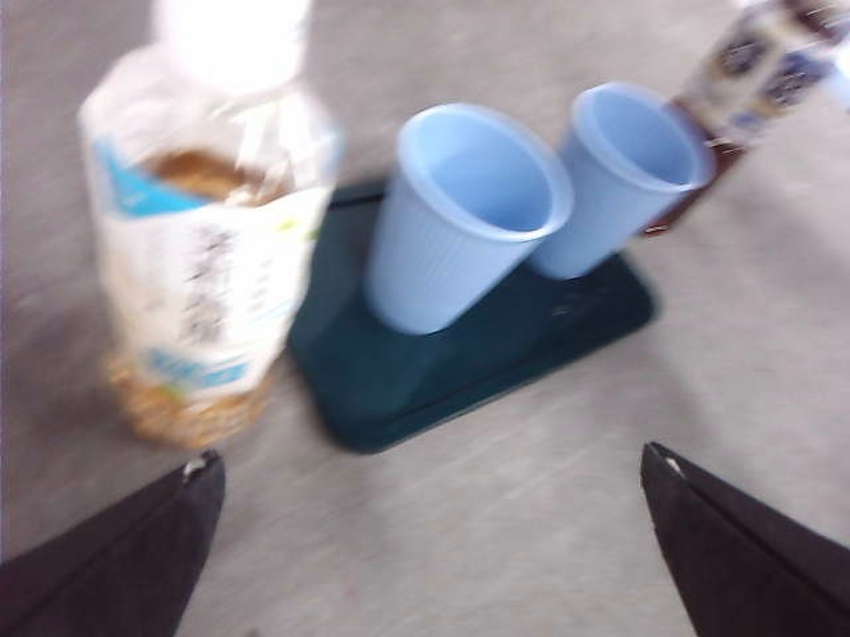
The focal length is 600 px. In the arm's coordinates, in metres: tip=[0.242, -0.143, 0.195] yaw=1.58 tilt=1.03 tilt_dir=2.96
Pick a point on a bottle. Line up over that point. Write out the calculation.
Bottle: at (777, 52)
Going straight down, the gripper lands at: (312, 627)
Gap right in the picture ~ 0.219 m
Gap up in the picture ~ 0.294 m
Picture right, in the arm's axes = (cos(yaw), sin(yaw)) = (cos(1.58), sin(1.58)) = (-0.009, 1.000)
Picture up, in the arm's axes = (-sin(yaw), cos(yaw)) = (-1.000, -0.009)
Move = gap right * picture right + gap up * picture up = 0.219 * (-0.009, 1.000) + 0.294 * (-1.000, -0.009) = (-0.296, 0.216) m
New position = tip + move = (0.242, -0.143) + (-0.296, 0.216) = (-0.054, 0.073) m
Length of the move = sqrt((-0.296)**2 + 0.216**2) = 0.366 m
Lined up before moving (within 0.02 m)? 0.366 >= 0.02, so no
